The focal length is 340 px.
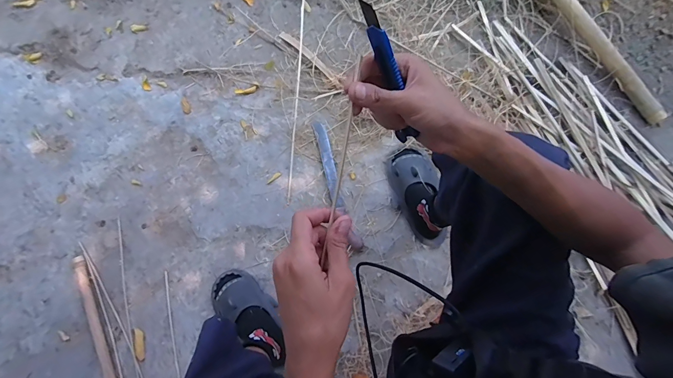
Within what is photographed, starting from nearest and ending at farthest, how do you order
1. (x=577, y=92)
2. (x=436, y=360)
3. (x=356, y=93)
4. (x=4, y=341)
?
(x=356, y=93) → (x=436, y=360) → (x=4, y=341) → (x=577, y=92)

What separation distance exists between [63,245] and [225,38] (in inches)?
31.89

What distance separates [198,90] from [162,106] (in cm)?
12.6

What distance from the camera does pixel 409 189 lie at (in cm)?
93.8

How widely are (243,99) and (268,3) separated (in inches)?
14.06

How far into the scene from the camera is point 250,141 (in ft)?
3.434

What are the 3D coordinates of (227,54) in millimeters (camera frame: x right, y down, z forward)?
(-364, -449, 1118)

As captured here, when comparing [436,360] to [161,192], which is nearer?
[436,360]

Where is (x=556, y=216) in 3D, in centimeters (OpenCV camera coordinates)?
(25.7, 3.2, 39.2)

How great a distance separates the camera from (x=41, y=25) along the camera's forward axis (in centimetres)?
115.4

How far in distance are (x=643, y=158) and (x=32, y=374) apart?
1852 millimetres

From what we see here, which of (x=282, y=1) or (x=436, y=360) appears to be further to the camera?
(x=282, y=1)

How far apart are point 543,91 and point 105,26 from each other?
1.462 m

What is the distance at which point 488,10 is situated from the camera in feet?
3.733

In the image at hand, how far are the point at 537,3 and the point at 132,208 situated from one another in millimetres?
1454

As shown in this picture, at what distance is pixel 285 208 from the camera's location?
3.232 ft

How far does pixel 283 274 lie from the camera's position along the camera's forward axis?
30.6cm

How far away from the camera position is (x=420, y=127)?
1.144ft

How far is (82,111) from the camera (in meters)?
1.083

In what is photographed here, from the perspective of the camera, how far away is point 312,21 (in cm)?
113.2

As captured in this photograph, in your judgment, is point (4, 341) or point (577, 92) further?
point (577, 92)

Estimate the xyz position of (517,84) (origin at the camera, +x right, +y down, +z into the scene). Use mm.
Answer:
(573, -331, 1060)

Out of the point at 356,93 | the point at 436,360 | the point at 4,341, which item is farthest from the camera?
the point at 4,341
